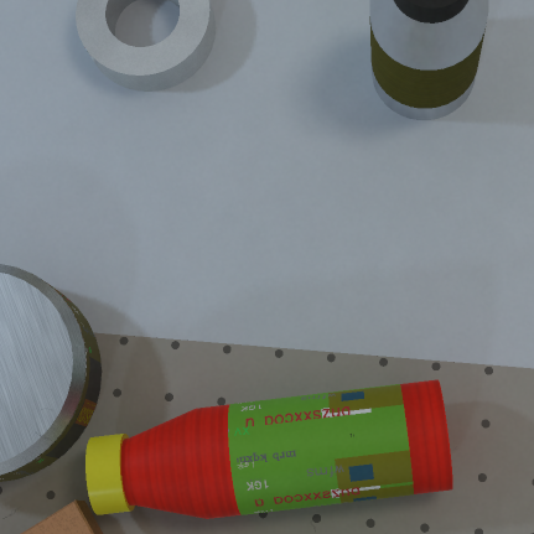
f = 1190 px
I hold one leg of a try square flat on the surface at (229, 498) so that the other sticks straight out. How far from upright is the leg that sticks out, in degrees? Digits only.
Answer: 47
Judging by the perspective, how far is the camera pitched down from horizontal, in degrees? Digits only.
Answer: 76
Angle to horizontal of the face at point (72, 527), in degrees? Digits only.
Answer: 0
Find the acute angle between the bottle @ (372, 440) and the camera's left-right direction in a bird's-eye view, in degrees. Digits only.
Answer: 6
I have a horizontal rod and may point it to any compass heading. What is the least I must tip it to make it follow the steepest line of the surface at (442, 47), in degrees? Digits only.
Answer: 63
